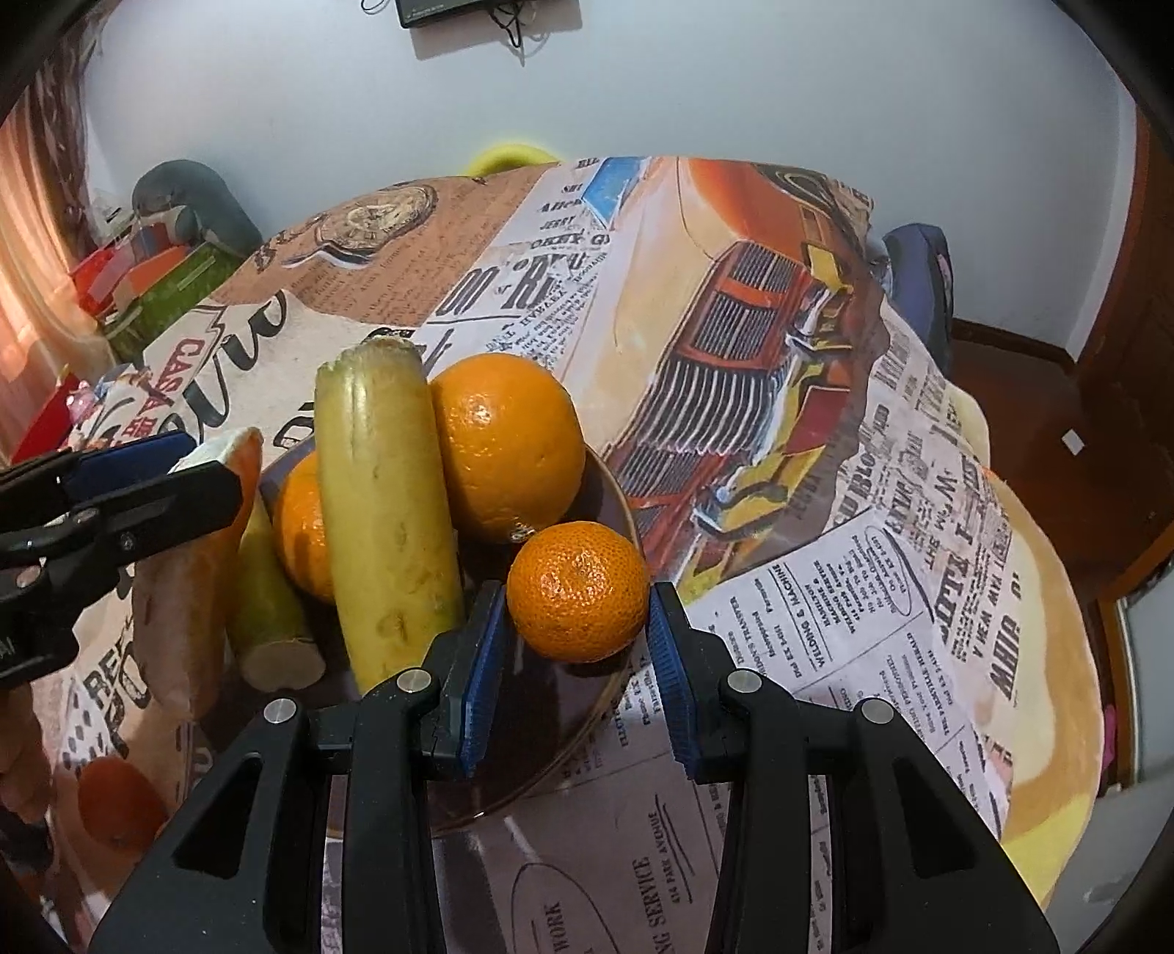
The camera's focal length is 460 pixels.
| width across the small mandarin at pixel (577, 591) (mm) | 35 |
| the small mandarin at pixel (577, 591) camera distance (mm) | 103 |
